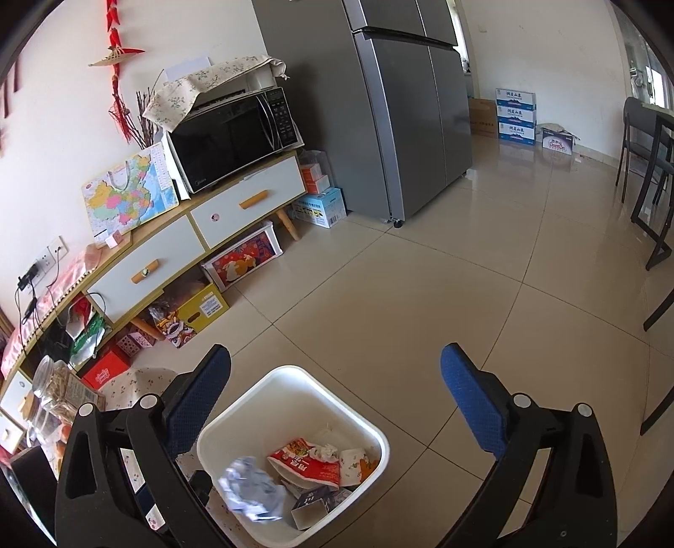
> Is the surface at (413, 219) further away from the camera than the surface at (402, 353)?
Yes
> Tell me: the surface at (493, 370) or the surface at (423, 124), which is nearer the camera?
The surface at (493, 370)
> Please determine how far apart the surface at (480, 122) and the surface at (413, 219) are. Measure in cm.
200.3 cm
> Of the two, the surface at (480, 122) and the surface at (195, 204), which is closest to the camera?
The surface at (195, 204)
